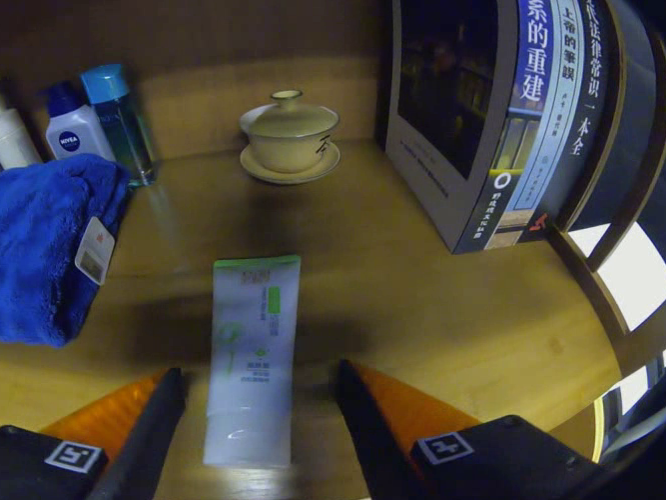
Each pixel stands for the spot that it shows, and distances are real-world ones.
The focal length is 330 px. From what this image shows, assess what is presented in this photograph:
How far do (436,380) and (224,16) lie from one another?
35.0cm

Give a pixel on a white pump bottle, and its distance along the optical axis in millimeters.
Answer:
[5, 130], 180 millimeters

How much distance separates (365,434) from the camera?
0.11m

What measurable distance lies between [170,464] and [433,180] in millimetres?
251

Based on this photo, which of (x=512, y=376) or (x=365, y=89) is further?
(x=365, y=89)

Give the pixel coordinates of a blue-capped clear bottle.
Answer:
(120, 122)

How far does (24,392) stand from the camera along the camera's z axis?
112 millimetres

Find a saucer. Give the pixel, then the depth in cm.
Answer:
(291, 176), 26.0 cm

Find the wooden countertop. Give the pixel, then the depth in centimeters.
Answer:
[457, 313], 18.4 centimeters

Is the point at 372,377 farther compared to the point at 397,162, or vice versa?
the point at 397,162

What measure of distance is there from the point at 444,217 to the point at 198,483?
0.23 meters

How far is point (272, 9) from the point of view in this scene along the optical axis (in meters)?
0.21

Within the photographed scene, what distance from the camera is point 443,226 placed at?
218 millimetres

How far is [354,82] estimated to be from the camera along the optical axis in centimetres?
28.5

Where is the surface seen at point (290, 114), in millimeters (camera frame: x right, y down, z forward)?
(-29, -122, 237)

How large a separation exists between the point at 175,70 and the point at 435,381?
0.35m

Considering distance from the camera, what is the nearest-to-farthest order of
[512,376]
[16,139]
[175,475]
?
[175,475]
[512,376]
[16,139]

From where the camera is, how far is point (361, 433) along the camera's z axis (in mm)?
110

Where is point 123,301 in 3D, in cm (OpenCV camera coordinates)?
(-13.0, 3.9, 17.4)

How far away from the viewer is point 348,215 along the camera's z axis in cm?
24.2

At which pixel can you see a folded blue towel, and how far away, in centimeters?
(21, 250), 13.4 centimeters

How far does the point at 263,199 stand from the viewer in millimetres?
253

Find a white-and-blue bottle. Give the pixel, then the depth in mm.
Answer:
(76,129), 209 mm
